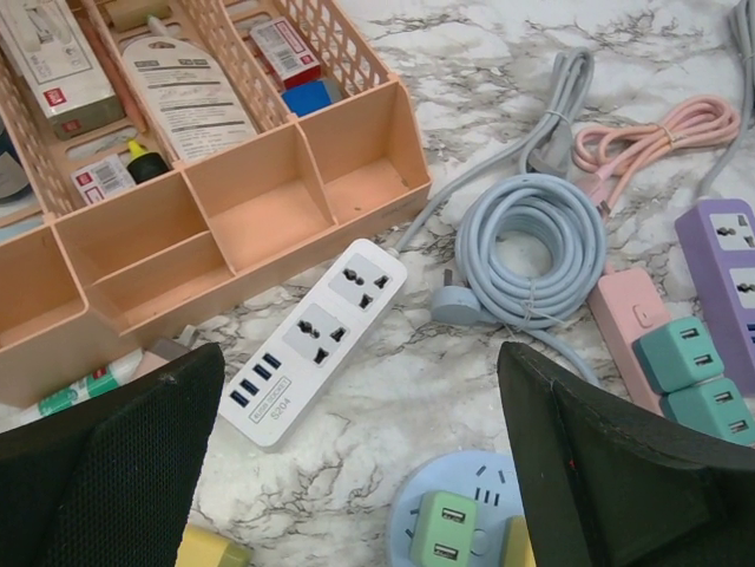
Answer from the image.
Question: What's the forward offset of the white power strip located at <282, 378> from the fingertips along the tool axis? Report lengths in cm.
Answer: 8.8 cm

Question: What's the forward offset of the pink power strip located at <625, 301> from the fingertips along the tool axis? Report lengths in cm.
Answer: 15.3 cm

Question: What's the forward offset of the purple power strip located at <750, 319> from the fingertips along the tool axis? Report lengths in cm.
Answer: 14.3 cm

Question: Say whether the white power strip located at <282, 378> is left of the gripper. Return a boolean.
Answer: true

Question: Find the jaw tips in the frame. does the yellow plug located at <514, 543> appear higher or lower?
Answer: lower

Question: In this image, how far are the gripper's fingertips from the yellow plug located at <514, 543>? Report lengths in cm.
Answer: 19.9 cm

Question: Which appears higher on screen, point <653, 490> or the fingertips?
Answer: the fingertips

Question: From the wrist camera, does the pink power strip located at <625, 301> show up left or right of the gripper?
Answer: right

